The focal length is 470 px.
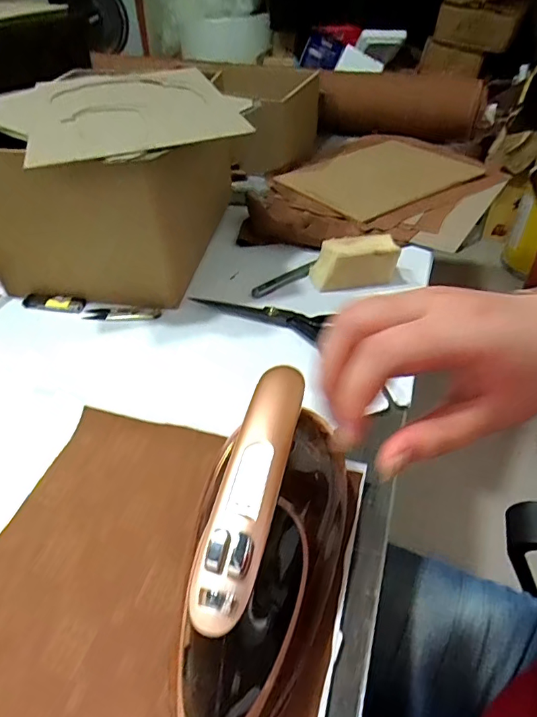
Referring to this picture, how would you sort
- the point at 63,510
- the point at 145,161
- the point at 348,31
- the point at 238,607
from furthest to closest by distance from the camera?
the point at 348,31 > the point at 145,161 > the point at 63,510 > the point at 238,607

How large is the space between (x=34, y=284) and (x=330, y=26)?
128.3 centimetres

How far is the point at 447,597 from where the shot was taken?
0.470 meters

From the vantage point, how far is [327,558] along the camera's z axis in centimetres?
36.6

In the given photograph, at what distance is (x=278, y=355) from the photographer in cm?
56.5

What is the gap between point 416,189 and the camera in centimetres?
107.2

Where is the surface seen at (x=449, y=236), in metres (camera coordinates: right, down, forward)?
(0.304, -0.206, 0.793)

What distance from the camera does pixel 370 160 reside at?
3.324 feet

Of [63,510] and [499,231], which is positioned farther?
[499,231]

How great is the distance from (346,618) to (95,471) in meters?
0.251

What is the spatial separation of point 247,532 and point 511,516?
444mm

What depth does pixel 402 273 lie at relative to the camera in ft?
2.202

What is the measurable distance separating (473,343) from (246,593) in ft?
0.544

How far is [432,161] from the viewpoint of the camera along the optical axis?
96.2cm

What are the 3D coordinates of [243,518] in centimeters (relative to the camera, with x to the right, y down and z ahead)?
(-1.4, 8.9, 26.2)

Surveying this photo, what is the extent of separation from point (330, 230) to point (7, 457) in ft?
1.675

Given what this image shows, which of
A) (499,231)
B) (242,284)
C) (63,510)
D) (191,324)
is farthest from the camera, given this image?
(499,231)

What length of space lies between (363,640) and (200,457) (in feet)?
0.644

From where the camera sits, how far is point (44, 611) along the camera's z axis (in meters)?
0.353

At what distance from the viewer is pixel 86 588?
36.6cm

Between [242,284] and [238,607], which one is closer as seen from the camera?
[238,607]

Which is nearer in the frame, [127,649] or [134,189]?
[127,649]

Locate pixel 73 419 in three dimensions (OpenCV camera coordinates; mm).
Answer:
(-192, 60, 464)
